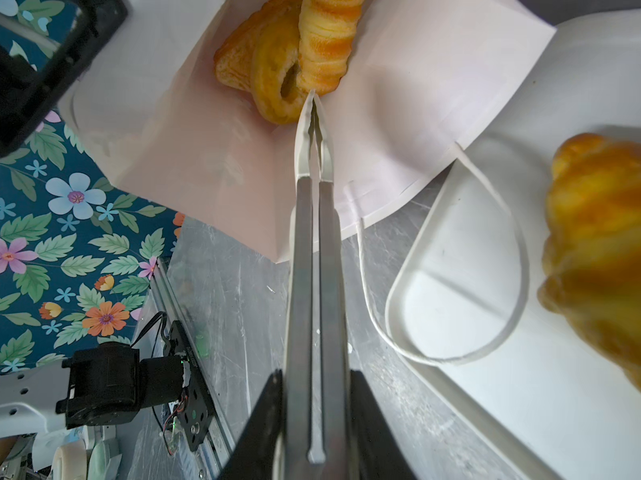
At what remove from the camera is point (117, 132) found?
0.476ft

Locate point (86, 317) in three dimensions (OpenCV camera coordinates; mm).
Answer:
(-537, 166, 609)

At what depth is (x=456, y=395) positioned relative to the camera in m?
0.175

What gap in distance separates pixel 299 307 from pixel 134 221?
2.162 ft

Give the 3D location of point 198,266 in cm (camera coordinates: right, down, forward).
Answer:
(-22.2, 4.4, 48.8)

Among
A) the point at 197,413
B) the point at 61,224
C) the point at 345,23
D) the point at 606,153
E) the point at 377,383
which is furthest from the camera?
the point at 61,224

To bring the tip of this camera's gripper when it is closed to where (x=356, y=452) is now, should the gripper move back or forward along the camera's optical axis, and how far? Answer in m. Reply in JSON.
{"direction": "back", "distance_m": 0.024}

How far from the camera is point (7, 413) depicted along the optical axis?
27.7cm

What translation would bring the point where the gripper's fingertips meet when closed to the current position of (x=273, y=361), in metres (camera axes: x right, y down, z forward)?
(-0.049, 0.080, 0.210)

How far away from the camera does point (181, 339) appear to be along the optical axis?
461 mm

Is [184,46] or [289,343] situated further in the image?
[184,46]

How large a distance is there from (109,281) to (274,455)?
722mm

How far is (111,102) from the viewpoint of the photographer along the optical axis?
0.134 metres

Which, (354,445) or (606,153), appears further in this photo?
(606,153)

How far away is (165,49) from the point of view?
0.129 m

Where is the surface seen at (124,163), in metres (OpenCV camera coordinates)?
(-0.113, -0.042, 0.152)

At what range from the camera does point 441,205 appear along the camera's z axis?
0.195 m

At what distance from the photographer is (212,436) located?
0.365 meters

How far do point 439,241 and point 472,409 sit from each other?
3.92 inches

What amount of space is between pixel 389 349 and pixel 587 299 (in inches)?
5.09

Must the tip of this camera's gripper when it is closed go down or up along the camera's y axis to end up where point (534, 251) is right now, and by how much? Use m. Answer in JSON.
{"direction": "up", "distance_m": 0.042}

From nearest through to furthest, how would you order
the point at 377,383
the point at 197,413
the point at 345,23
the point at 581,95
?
the point at 581,95, the point at 345,23, the point at 377,383, the point at 197,413

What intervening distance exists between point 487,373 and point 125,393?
399 mm

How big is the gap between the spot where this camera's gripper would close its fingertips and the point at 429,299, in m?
0.129

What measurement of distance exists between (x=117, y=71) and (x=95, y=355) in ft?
1.188

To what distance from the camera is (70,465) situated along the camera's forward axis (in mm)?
570

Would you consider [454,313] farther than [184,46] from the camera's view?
Yes
